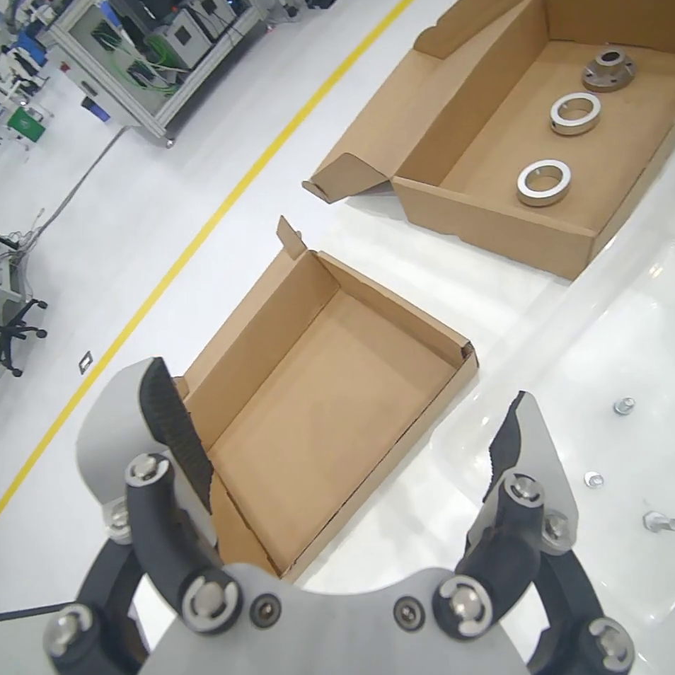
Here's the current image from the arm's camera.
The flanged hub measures 5.0 cm across.
